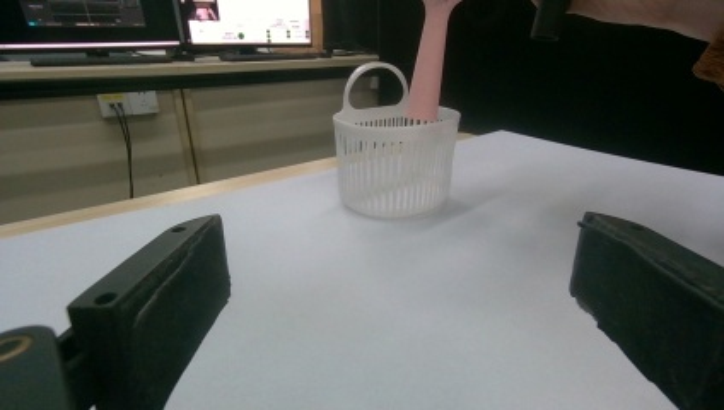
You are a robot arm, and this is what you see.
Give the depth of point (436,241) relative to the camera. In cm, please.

33.1 cm

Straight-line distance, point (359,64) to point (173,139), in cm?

80.0 cm

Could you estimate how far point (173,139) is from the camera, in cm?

135.1 cm

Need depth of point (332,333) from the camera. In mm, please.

229 mm

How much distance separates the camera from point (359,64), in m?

1.575 m

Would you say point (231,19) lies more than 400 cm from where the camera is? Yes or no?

no

